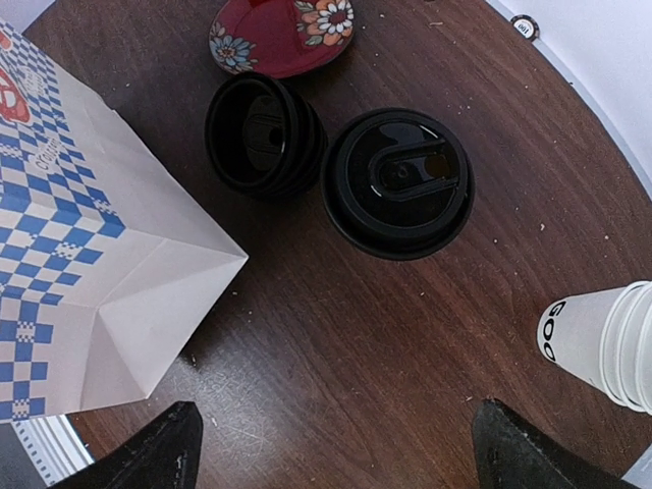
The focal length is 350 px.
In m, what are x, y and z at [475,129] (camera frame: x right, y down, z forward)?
(0.139, -0.108, 0.303)

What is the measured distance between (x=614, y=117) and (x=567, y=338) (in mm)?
294

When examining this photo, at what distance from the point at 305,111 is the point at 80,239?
16.8 cm

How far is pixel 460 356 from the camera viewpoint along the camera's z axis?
0.277 metres

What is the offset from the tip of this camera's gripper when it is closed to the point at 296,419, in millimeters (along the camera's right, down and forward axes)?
(-32, 101, 185)

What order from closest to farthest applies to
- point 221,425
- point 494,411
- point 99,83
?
1. point 494,411
2. point 221,425
3. point 99,83

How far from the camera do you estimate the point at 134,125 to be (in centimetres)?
32.3

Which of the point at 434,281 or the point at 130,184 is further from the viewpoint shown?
the point at 434,281

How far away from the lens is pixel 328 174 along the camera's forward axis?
188 mm

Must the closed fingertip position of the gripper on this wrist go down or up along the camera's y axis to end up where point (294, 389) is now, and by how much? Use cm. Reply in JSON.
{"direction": "down", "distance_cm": 7.3}

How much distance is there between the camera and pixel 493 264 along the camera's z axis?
0.286m

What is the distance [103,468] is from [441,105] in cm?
35.1

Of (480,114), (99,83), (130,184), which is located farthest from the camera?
(99,83)

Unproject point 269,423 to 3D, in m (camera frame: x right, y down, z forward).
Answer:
(-0.055, 0.162, 0.277)

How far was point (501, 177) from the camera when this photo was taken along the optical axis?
0.296 metres

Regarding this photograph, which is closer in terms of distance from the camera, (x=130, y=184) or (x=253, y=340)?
(x=130, y=184)

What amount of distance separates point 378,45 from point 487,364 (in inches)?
13.02

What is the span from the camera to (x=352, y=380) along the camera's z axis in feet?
0.917

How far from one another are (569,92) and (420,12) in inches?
7.67

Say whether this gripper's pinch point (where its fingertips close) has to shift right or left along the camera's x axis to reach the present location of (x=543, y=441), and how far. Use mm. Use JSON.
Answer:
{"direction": "right", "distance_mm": 49}

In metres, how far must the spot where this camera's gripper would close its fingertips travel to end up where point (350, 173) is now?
0.125

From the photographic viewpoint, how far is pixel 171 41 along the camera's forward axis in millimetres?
338

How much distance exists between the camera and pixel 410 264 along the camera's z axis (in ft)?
0.950

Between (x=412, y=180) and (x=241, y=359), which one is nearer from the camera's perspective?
(x=412, y=180)

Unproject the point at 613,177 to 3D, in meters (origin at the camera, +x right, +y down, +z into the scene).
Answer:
(0.313, -0.071, 0.289)

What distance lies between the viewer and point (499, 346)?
27.6 cm

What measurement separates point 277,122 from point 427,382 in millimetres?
243
